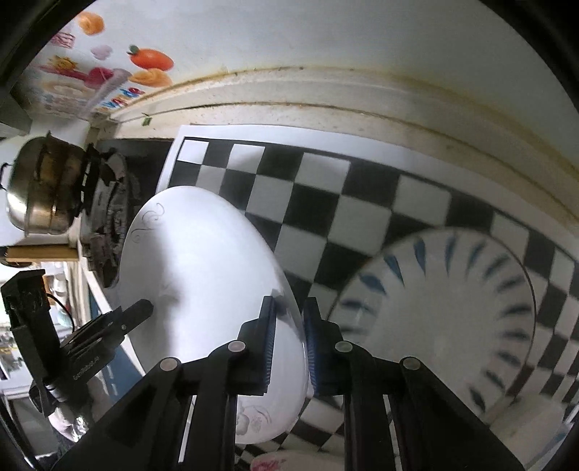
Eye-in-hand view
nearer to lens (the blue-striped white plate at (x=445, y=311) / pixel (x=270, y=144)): the blue-striped white plate at (x=445, y=311)
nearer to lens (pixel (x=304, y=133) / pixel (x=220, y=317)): pixel (x=220, y=317)
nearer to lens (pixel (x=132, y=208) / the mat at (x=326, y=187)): the mat at (x=326, y=187)
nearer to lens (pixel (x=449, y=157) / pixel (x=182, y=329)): pixel (x=449, y=157)
